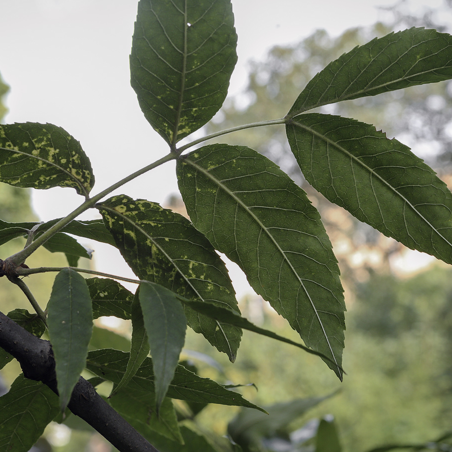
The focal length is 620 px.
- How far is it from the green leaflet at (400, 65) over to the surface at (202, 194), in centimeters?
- 8.4 cm
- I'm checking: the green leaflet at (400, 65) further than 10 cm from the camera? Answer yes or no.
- Yes
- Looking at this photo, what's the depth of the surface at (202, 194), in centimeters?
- 23.1 cm
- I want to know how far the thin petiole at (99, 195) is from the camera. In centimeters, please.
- 23.0 cm
